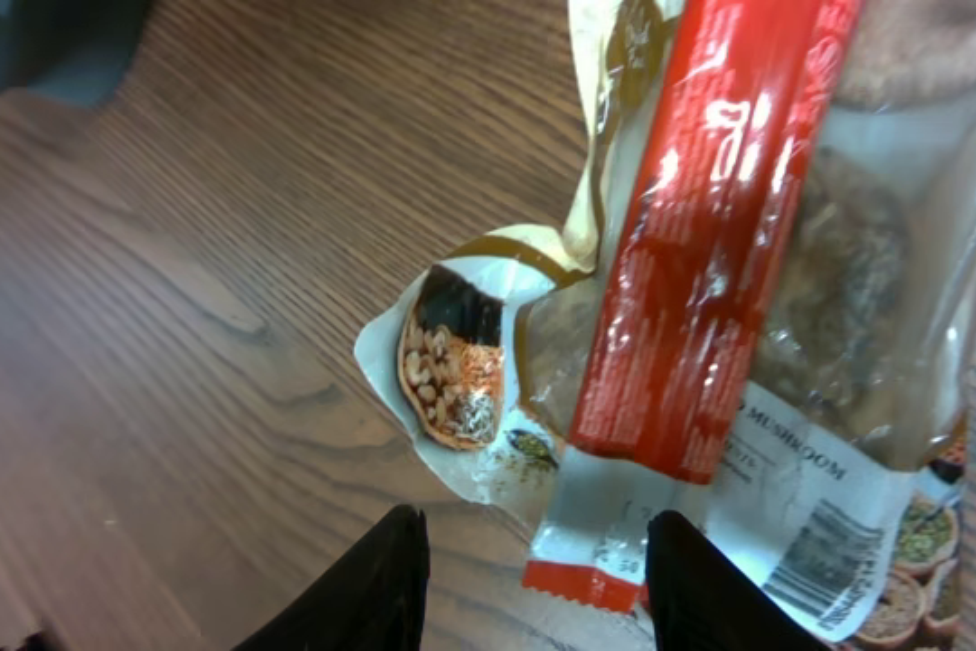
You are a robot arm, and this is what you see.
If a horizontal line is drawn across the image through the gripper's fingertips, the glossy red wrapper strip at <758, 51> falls above it.
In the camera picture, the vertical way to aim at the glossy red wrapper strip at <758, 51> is up.
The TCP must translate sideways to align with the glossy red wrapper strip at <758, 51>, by 3.7 cm right.
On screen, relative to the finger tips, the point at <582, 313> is higher.
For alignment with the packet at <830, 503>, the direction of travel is right.
